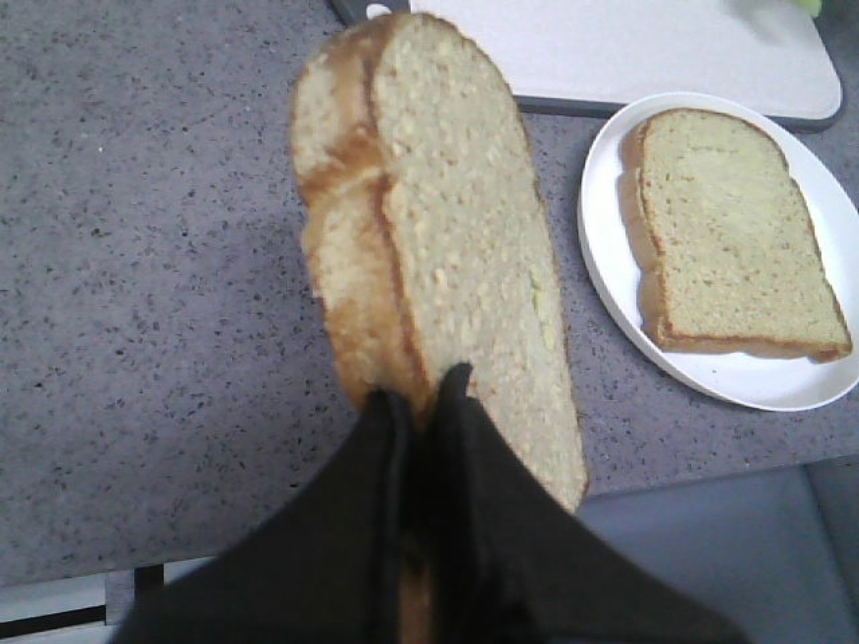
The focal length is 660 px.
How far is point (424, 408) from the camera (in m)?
0.118
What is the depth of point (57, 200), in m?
0.269
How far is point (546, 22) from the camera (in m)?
0.389
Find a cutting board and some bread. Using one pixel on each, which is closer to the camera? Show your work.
Cutting board: pixel (571, 57), depth: about 38.3 cm
Bread: pixel (720, 228), depth: about 34.2 cm
Depths: 34.2 < 38.3
Answer: bread
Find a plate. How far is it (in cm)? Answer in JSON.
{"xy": [761, 383], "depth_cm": 33.1}
